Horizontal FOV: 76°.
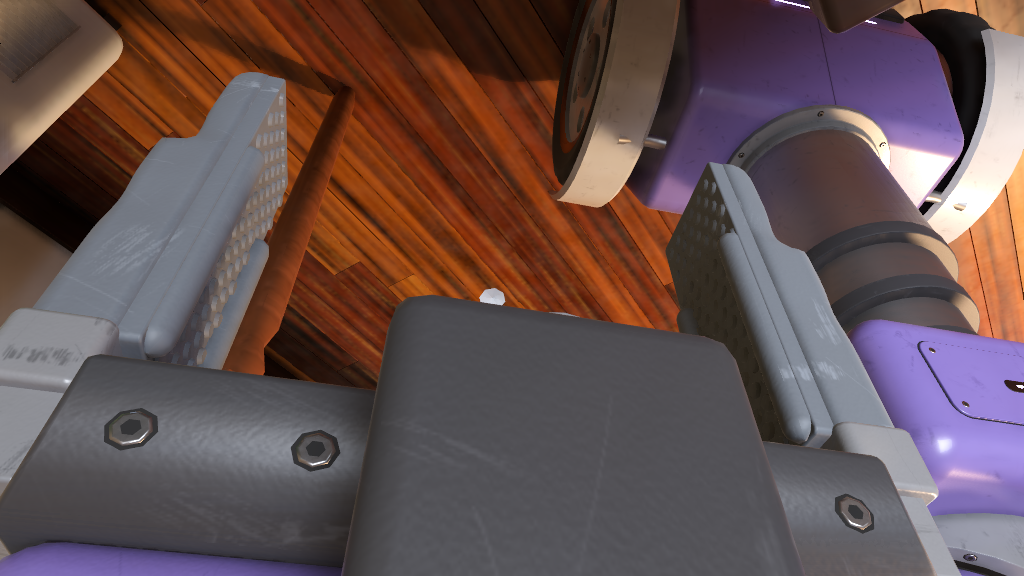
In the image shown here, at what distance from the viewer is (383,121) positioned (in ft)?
3.792

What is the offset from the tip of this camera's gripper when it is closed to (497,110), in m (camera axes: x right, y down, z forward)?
(-0.021, -0.280, 0.987)

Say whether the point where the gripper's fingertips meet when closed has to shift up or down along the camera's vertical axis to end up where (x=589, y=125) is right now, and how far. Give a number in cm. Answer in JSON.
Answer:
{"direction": "up", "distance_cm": 16.2}

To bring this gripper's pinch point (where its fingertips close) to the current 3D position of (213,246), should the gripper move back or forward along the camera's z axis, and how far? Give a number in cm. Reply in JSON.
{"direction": "back", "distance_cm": 5.5}

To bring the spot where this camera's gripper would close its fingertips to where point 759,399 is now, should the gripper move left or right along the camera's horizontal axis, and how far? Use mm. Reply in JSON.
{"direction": "right", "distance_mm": 47}

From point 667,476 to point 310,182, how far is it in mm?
902

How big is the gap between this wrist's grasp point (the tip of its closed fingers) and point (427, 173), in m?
1.100

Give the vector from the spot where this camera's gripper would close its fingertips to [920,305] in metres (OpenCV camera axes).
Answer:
(0.348, 0.042, 0.401)

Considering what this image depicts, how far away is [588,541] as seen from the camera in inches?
1.69

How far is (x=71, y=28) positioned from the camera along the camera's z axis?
913 millimetres

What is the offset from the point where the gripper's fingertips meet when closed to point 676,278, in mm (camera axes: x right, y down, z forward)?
(44, 25, 3)

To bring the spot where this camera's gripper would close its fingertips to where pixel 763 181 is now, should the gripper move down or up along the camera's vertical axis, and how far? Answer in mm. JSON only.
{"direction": "up", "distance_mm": 91}

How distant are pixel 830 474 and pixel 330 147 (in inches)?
38.01

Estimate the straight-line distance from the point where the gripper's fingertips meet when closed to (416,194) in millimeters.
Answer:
1129

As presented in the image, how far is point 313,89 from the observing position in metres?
1.115

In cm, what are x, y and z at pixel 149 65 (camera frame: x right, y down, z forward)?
(-59.6, -36.6, 108.6)

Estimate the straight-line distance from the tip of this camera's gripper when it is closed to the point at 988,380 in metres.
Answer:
0.329

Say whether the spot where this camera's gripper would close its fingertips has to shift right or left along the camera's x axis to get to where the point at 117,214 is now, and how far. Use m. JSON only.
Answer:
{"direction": "left", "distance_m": 0.055}

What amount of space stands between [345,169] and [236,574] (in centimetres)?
122.4

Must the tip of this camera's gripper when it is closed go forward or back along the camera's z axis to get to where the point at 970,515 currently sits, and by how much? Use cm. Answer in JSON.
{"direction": "forward", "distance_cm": 18.4}
